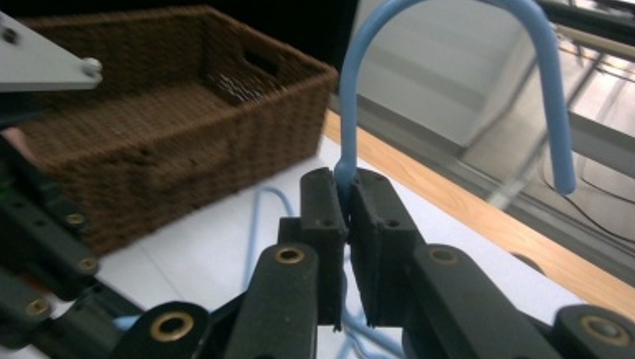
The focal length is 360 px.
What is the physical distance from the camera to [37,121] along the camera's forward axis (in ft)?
1.431

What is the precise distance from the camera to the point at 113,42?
457 millimetres

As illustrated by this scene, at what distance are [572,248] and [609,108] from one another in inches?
28.47

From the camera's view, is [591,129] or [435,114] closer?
[591,129]

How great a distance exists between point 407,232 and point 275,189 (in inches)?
13.84

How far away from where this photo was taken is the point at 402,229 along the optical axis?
0.247 feet

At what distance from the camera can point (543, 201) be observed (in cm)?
167.1

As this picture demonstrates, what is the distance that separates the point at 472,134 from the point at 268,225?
1628 mm

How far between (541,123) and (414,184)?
2.240m

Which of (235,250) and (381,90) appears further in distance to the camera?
(381,90)

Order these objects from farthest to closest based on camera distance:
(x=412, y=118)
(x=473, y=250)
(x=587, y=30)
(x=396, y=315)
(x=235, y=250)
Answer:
(x=412, y=118), (x=587, y=30), (x=473, y=250), (x=235, y=250), (x=396, y=315)

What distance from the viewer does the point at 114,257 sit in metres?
0.315

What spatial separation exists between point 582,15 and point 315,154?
912 millimetres

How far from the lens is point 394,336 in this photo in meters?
0.306

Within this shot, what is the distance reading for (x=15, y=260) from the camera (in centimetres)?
14.3

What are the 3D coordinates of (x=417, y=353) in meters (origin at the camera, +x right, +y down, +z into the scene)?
(0.019, 0.033, 0.068)

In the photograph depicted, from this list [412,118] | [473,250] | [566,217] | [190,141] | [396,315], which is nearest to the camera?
[396,315]

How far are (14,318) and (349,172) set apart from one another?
132 mm

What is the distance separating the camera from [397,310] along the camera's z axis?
0.256 ft

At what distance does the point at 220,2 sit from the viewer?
0.746m

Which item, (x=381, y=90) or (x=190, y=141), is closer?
(x=190, y=141)

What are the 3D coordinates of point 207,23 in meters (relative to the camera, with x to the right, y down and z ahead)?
(-0.165, -0.233, 0.533)

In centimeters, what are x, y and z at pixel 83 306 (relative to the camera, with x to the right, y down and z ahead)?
(-9.3, 5.1, 13.9)
